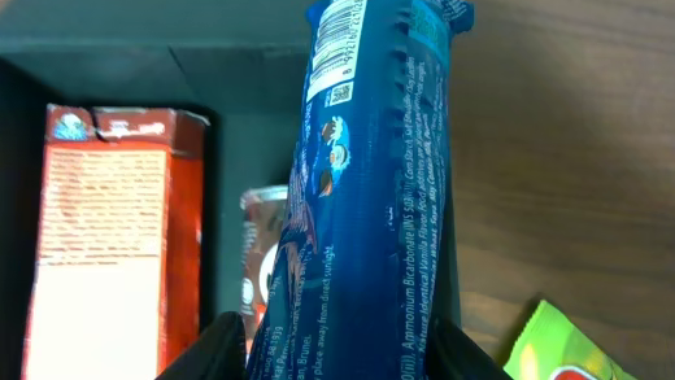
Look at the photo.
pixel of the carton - (112,258)
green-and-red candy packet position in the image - (592,375)
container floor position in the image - (229,129)
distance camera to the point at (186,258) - 20.5 centimeters
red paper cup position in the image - Red paper cup not found
